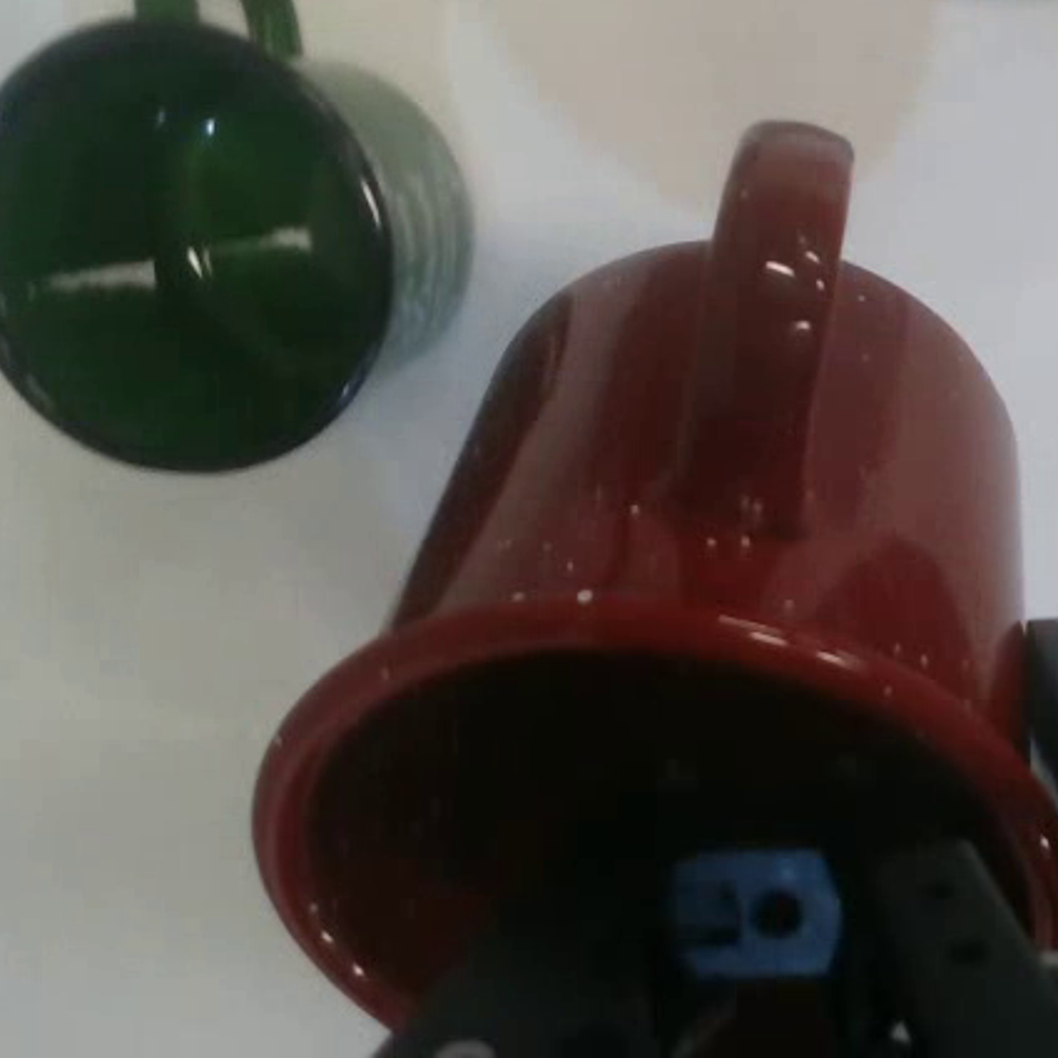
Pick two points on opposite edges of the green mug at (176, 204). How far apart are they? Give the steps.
True size: about 8.7 cm
Edge pixels: (38, 55), (353, 395)
Size in pixels = sqrt((353 - 38)^2 + (395 - 55)^2) = 463 px
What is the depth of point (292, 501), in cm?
38.8
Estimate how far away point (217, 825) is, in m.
0.41
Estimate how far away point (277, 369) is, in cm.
37.1
